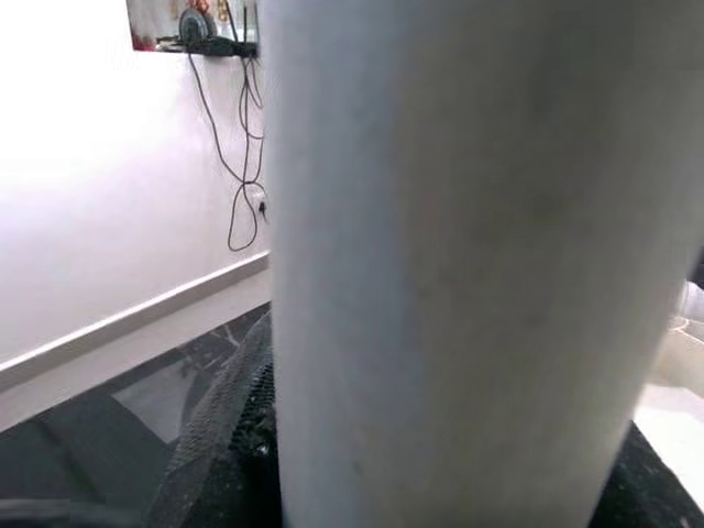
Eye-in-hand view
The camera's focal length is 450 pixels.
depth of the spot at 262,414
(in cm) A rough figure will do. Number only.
7
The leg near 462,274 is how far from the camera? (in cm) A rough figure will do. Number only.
5
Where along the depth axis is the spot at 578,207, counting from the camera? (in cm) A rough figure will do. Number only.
4
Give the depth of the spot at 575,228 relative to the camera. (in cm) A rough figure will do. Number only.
4
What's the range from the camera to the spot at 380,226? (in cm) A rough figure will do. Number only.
5
